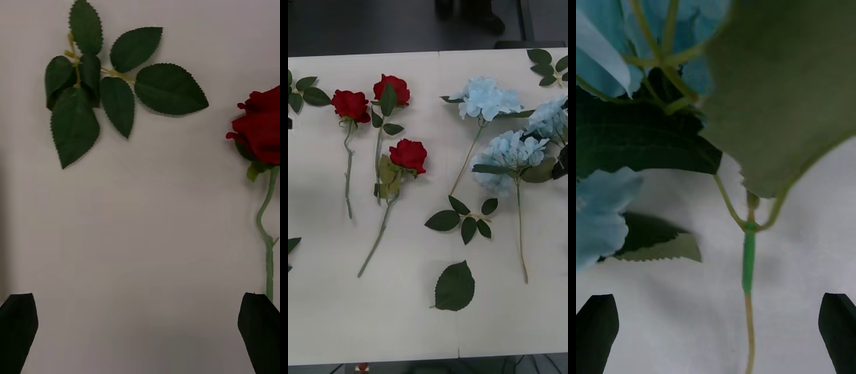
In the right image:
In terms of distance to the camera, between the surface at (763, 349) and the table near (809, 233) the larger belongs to the surface at (763, 349).
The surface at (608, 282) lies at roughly 142 mm from the camera.
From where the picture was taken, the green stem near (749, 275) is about 131 mm away.
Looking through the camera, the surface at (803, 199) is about 113 mm away.
